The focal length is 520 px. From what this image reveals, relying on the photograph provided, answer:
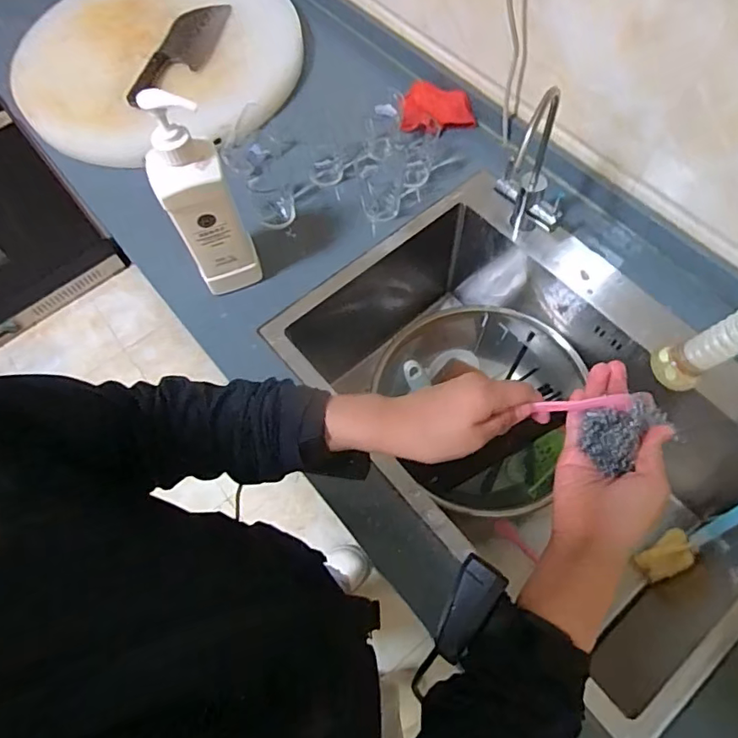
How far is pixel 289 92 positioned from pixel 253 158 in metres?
0.18

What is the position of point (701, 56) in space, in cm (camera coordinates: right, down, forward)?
(37.5, -35.3, 59.2)

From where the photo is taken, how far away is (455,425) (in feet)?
1.23

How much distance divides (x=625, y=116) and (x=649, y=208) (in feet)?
0.44

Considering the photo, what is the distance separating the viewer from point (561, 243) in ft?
2.52

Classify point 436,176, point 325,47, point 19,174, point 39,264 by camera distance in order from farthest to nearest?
1. point 39,264
2. point 19,174
3. point 325,47
4. point 436,176

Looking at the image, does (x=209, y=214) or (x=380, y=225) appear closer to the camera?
(x=209, y=214)

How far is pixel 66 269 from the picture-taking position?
5.355 feet

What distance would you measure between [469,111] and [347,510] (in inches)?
26.41

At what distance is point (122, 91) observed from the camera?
33.45 inches

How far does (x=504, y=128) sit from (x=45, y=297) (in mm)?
1479

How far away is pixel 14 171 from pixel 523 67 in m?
1.39

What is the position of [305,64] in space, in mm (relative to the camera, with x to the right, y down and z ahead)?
(-112, -534, 921)

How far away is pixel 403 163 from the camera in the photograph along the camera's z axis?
32.11 inches

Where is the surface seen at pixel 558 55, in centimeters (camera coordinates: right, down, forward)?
(25.8, -42.7, 71.4)

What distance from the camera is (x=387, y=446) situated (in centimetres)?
38.4

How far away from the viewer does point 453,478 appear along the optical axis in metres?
0.75

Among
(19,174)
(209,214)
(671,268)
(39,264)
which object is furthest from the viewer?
(39,264)

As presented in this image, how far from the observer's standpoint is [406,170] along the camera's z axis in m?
0.81

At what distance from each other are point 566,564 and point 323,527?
1071 millimetres

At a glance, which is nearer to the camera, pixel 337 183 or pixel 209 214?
pixel 209 214

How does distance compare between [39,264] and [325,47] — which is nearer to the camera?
[325,47]

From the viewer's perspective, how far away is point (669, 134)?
67.6 cm
